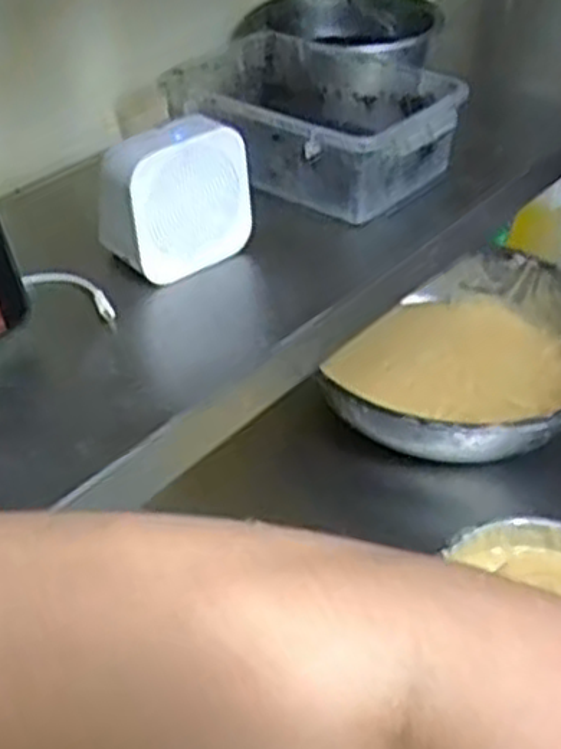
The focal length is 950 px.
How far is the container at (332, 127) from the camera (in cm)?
74.8
